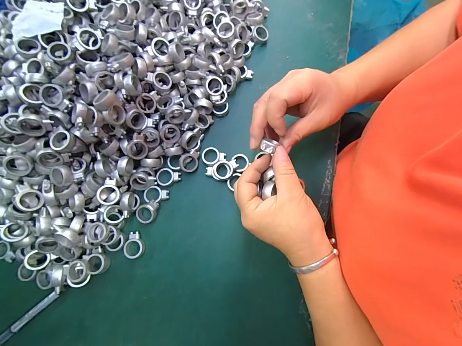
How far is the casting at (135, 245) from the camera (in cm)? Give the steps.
Endpoints: (132, 231), (132, 259)
Actual size ≈ 3.7 cm
Size in pixels = 259 - 231 = 28 px
Focal length ≈ 230 px
Depth = focal length · actual size / size in pixels = 230 · 3.7 / 28 = 30.4 cm
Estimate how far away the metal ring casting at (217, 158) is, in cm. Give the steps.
Endpoints: (201, 155), (226, 154)
Actual size ≈ 3.6 cm
Size in pixels = √((226 - 201)² + (155 - 154)²) = 25 px
Depth = focal length · actual size / size in pixels = 230 · 3.6 / 25 = 33.1 cm
